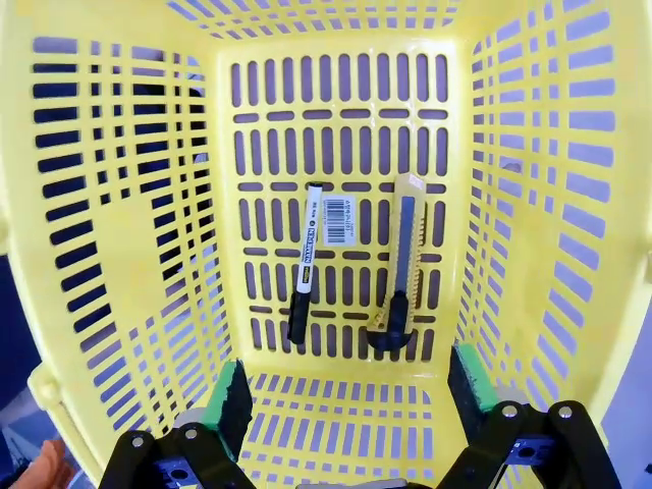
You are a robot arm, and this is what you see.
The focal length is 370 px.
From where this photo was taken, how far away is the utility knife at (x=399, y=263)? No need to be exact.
28 cm

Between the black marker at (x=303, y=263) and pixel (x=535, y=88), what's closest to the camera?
pixel (x=535, y=88)

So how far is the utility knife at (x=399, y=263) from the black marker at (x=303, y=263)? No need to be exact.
8 cm

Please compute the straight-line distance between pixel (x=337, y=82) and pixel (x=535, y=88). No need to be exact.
15 cm

